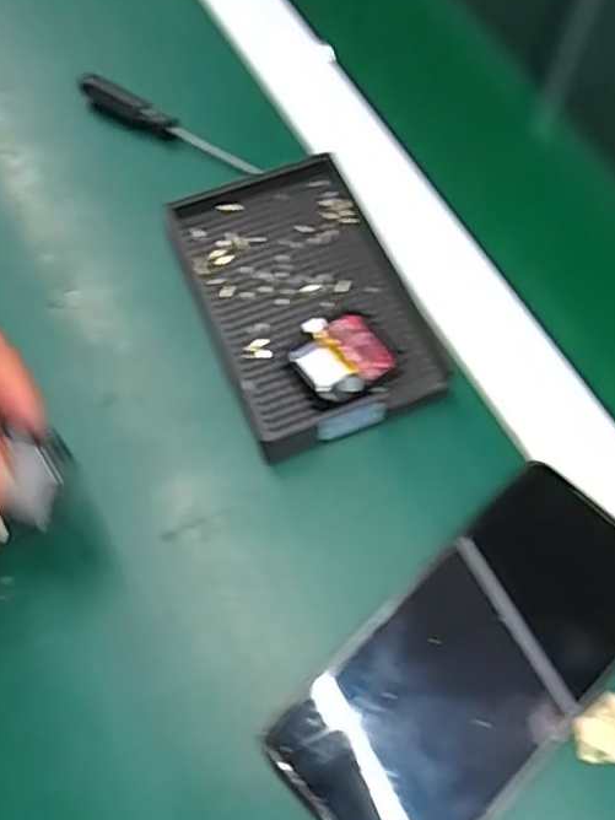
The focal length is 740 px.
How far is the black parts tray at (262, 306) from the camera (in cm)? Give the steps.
Opposite edges: (256, 174), (365, 427)
Physical size ≈ 12.8 cm
Size in the image = √((365 - 256)² + (427 - 174)²) = 275 px
Depth = focal length · physical size / size in the image = 740 · 12.8 / 275 = 34.4 cm
